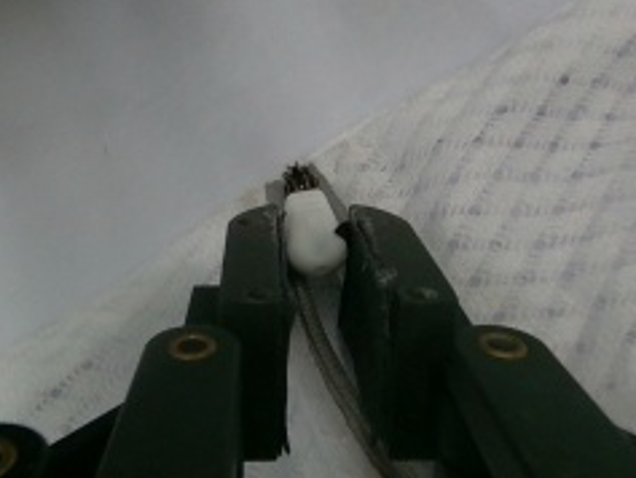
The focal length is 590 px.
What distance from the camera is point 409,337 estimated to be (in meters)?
0.071

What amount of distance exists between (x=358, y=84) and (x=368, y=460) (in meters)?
0.079

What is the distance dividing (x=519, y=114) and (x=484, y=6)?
0.031 meters

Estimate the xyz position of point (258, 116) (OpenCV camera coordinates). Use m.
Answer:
(-0.014, -0.028, 0.133)

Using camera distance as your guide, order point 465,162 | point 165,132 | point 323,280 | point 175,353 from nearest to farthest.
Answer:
point 175,353
point 323,280
point 465,162
point 165,132

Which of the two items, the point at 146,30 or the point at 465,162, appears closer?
the point at 465,162

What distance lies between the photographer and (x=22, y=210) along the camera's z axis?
137mm

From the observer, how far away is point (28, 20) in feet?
0.538

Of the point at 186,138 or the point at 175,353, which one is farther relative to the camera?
the point at 186,138

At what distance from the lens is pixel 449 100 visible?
0.404 feet

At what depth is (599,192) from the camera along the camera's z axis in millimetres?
107

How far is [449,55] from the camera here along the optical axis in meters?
0.128

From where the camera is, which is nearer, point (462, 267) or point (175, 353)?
point (175, 353)

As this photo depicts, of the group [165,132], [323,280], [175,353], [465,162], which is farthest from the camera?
[165,132]

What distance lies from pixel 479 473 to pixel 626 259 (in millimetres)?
56

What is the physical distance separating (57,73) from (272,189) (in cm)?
7.6

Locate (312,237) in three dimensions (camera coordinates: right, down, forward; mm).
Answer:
(-1, 0, 93)

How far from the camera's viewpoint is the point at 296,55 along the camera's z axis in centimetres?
13.7

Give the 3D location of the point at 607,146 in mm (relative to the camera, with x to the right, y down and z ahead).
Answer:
(53, -17, 110)

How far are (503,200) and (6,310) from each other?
108mm

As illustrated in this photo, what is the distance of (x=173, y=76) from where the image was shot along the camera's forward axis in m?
0.143

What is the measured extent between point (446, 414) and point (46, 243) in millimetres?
101

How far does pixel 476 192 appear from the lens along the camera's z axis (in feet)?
0.367
